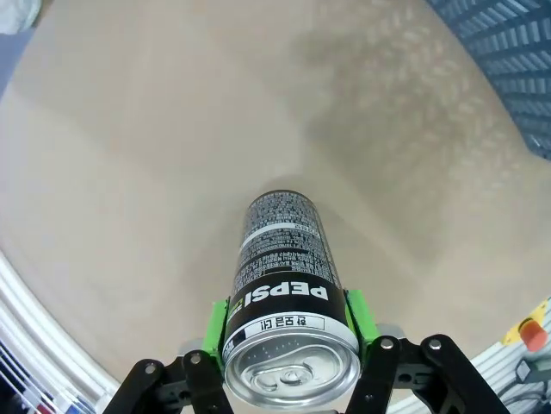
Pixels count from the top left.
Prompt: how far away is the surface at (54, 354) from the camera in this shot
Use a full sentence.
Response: Along the camera's viewing axis, the surface at (54, 354) is 37.2cm out.

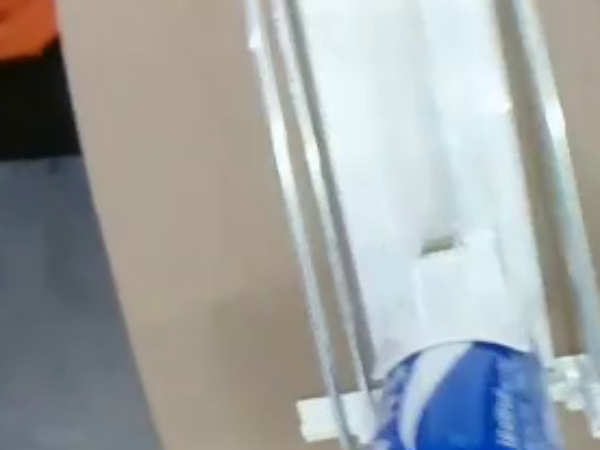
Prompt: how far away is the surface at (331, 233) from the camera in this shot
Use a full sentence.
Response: Along the camera's viewing axis, the surface at (331, 233) is 28.5cm out.

